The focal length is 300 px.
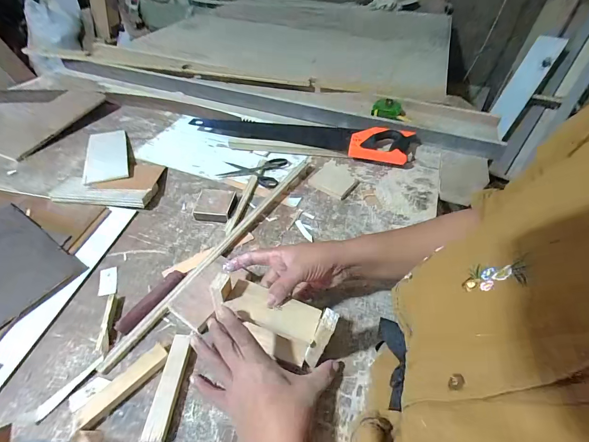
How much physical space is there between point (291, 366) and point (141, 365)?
0.179 m

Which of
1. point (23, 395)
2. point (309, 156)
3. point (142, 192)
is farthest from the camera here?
point (309, 156)

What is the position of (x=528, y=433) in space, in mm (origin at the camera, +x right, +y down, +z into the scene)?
(103, 93, 131)

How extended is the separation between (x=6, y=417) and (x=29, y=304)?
5.44 inches

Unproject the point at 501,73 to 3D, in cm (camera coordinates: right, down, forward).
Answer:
(115.4, -82.7, 166.6)

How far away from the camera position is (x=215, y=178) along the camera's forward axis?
0.625 metres

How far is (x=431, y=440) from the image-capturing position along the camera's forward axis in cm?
16.9

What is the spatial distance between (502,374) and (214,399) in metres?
0.296

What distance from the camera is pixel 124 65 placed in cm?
94.2

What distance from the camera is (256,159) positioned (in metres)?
0.676

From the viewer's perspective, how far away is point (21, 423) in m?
0.319

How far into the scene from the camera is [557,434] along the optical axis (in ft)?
0.404

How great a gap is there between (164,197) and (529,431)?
58.6 cm

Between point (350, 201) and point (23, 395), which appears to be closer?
point (23, 395)

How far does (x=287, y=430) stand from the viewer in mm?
292

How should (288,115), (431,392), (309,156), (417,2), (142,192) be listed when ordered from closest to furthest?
(431,392)
(142,192)
(309,156)
(288,115)
(417,2)

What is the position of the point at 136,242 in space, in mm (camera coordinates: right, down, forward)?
(-263, 35, 499)

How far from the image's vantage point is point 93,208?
53.5cm

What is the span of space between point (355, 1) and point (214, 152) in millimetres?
1408

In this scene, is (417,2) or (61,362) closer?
(61,362)

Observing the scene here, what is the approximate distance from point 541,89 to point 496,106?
0.666 ft

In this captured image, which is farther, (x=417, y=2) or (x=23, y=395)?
(x=417, y=2)

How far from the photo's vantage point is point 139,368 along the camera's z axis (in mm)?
352
